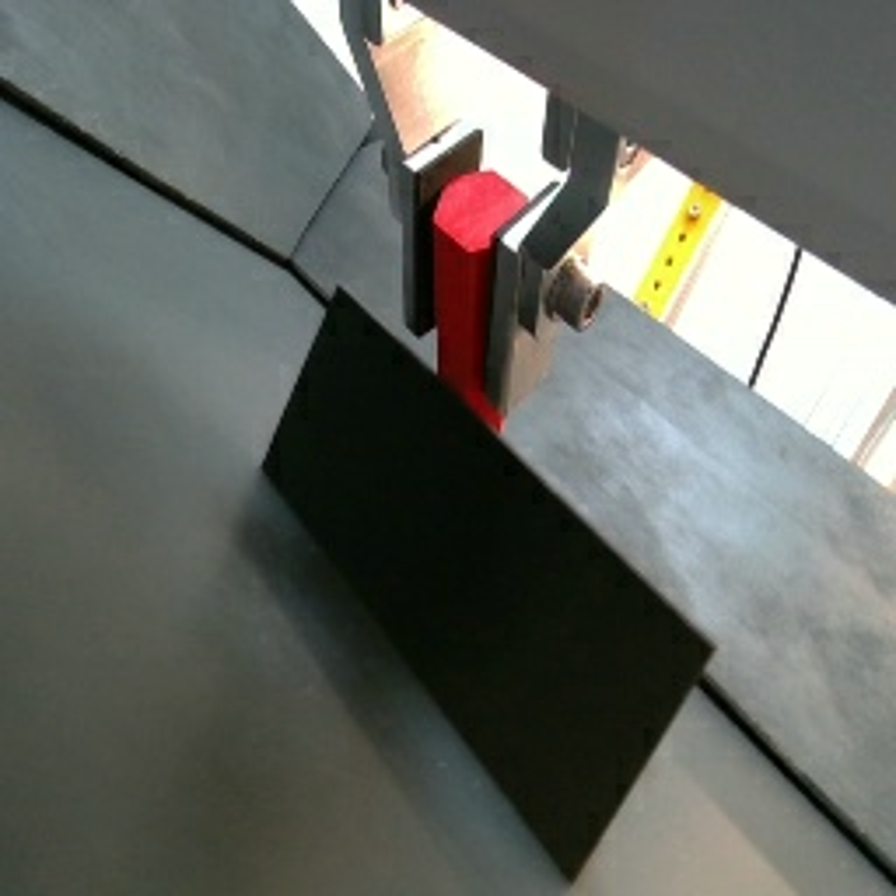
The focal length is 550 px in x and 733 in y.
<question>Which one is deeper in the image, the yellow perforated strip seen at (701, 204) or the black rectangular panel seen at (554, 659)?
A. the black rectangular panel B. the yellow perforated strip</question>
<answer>B</answer>
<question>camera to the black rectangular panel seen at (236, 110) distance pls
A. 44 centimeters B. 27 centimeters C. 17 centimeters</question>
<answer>A</answer>
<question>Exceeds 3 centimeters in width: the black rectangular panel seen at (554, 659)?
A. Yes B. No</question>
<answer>A</answer>
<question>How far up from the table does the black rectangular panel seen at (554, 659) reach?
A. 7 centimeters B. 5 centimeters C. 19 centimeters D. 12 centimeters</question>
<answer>B</answer>
